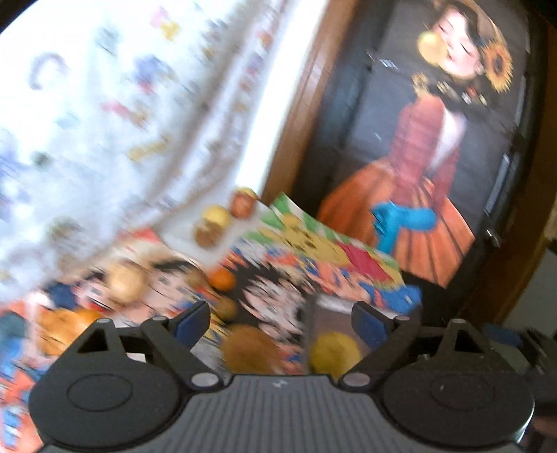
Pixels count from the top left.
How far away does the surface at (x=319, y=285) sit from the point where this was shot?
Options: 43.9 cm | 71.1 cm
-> 43.9 cm
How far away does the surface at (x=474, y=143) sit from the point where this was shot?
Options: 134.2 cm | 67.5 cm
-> 67.5 cm
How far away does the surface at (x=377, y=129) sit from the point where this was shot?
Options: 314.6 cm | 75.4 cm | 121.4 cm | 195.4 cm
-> 75.4 cm
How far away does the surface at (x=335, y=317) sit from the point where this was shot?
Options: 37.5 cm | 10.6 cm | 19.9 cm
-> 37.5 cm
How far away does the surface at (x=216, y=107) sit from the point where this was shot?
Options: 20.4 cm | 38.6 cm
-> 38.6 cm
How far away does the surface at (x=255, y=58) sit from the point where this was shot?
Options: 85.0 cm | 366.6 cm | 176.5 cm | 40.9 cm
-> 40.9 cm
